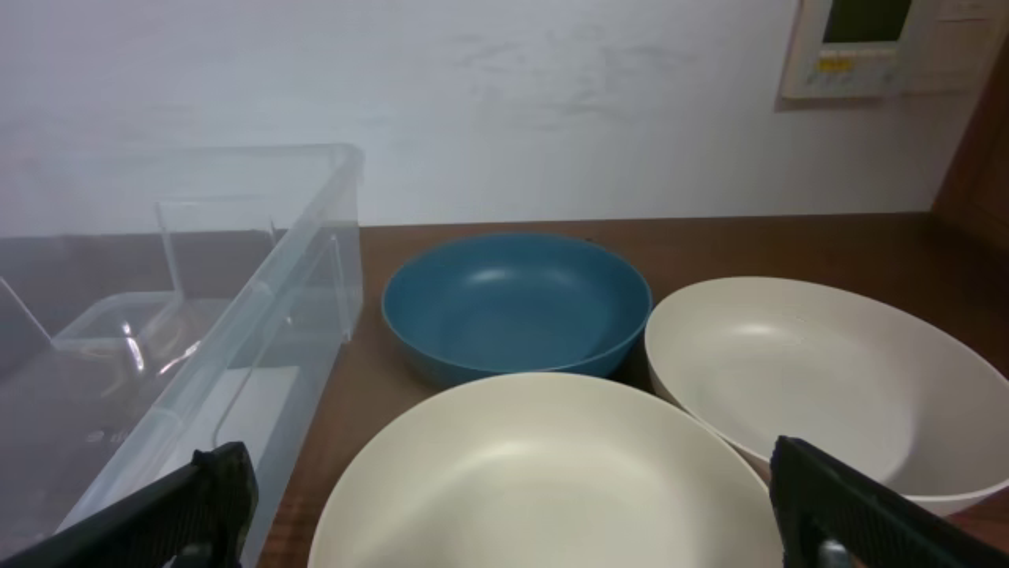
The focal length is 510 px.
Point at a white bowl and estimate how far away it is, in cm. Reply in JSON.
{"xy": [544, 470], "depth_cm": 28.8}
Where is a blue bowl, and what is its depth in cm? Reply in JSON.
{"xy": [516, 302], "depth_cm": 45.8}
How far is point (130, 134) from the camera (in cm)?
56.6
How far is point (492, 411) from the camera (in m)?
0.290
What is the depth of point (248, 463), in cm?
9.6
